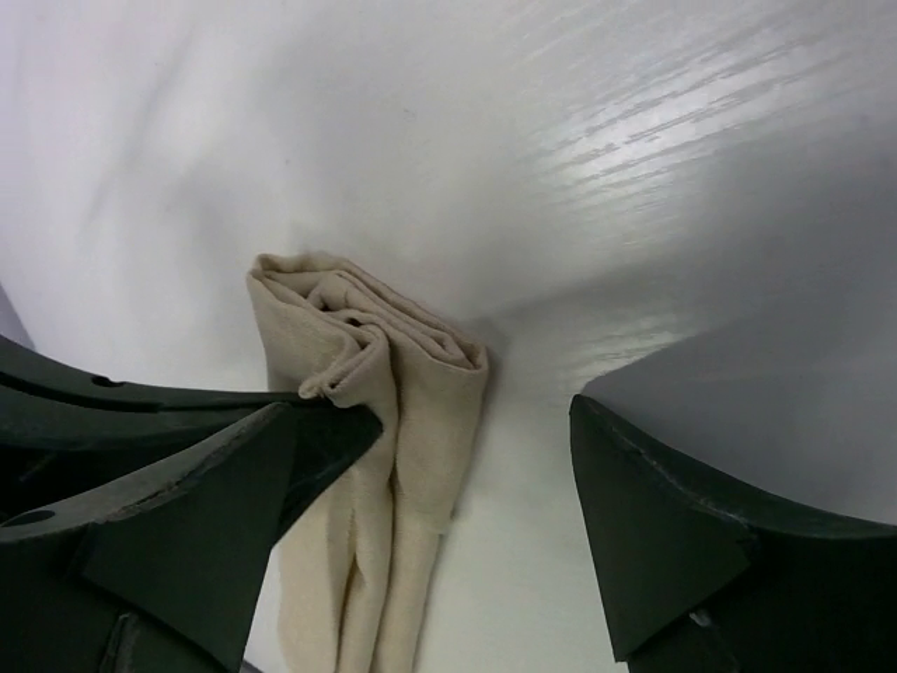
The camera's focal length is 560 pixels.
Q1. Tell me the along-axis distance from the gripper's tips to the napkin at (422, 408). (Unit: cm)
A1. 1.3

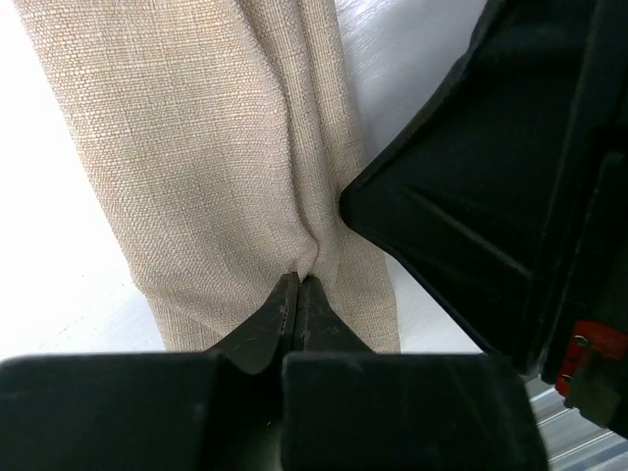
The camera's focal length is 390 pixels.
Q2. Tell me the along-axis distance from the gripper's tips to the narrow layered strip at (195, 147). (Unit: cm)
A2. 2.4

